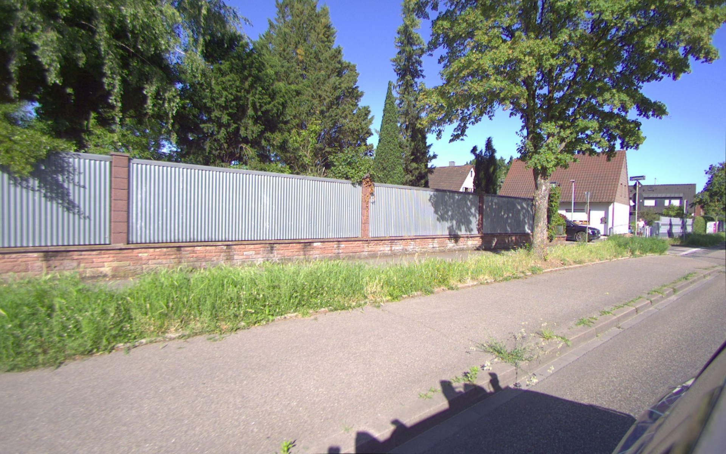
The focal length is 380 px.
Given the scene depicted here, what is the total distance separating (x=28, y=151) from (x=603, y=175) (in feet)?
130

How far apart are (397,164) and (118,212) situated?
26.8ft

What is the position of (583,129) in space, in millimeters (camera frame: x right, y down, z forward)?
(5997, -2382, 10007)

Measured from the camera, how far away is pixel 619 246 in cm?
1540

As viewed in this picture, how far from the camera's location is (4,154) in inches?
224

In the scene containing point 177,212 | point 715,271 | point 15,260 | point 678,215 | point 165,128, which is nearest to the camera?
point 15,260

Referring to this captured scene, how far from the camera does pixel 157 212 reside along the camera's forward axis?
24.5ft

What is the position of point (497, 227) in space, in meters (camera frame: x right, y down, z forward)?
(5.83, 0.19, 15.77)

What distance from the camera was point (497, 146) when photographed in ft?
53.8

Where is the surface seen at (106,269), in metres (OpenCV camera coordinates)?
(-4.63, 0.82, 6.89)

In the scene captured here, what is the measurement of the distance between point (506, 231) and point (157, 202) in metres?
13.7

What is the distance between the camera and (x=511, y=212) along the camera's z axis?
16.5 metres

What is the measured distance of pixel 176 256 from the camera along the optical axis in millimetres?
7690

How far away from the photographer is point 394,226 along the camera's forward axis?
11723mm

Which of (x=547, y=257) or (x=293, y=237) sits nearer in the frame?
(x=293, y=237)

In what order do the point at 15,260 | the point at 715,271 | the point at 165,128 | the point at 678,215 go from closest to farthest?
the point at 15,260
the point at 165,128
the point at 715,271
the point at 678,215

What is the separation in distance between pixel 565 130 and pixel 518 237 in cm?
738

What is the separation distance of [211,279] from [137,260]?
127 inches

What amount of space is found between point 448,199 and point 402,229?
2555mm

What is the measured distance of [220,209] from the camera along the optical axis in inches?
326

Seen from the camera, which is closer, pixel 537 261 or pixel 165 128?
pixel 165 128

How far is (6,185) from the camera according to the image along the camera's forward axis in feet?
19.8

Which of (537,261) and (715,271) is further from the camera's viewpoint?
(715,271)
